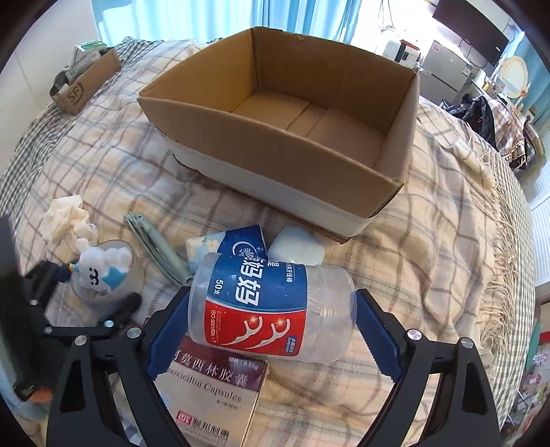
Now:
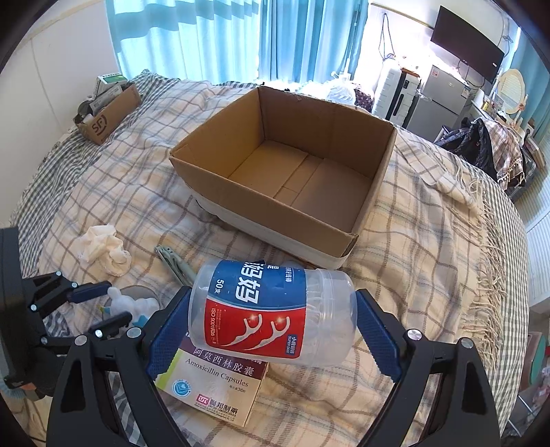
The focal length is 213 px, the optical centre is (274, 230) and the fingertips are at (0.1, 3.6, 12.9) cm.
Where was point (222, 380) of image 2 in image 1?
[209, 394]
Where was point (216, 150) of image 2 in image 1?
[198, 93]
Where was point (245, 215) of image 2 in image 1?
[234, 160]
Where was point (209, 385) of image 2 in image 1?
[194, 400]
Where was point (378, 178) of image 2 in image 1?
[400, 127]
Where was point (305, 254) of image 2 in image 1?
[317, 215]
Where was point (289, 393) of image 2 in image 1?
[296, 398]
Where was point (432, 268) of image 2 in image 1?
[453, 240]
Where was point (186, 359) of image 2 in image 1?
[171, 369]
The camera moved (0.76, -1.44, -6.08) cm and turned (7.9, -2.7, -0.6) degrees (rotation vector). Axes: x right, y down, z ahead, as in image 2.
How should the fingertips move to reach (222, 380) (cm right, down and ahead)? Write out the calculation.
Same point in image 1: (209, 394)
Lens distortion: significant, but it mostly cancels in the depth
With the camera's turn undone = (209, 394) rotated by (-7.9, 2.7, 0.6) degrees = (210, 443)
Shift in y = 443 - 380 = 63 px
Pixels from centre = 443 - 230 = 213 px
Depth = (focal length * move down - pixels from centre * move ahead) / shift = (213 * (-1.44) - 213 * (-6.08)) / 63 = (-306.72 - (-1295.04)) / 63 = 988.32 / 63 = 15.7 cm
Right of the camera: about -4.8 cm
Down from the camera: about 13.9 cm
From the fingertips = (right, down, depth) - fingertips = (-4.8, 13.9, 15.7) - (0.1, 3.6, 12.9) = (-4.9, 10.3, 2.8) cm
Would the fingertips close on that exact spot? no
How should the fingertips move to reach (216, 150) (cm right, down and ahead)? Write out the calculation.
Same point in image 1: (198, 93)
Lens distortion: too large to triangulate
Depth by eye: about 27.7 cm
Right of the camera: about -8.2 cm
Down from the camera: about -11.4 cm
From the fingertips = (right, down, depth) - fingertips = (-8.2, -11.4, 27.7) - (0.1, 3.6, 12.9) = (-8.3, -15.0, 14.8) cm
Would the fingertips close on that exact spot? no
